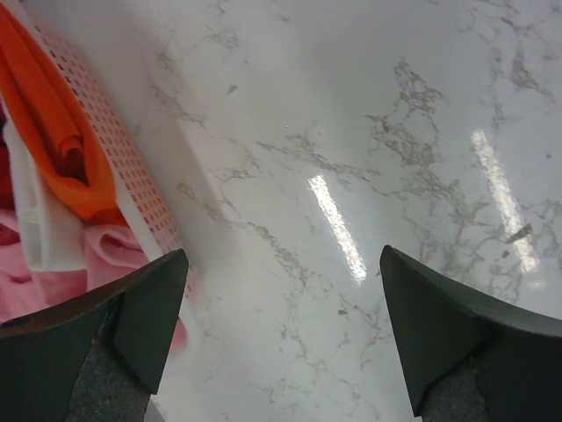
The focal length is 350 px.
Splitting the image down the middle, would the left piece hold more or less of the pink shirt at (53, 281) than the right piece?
More
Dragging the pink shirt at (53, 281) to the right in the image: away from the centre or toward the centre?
Toward the centre
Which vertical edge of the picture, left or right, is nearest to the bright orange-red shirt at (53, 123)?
Left
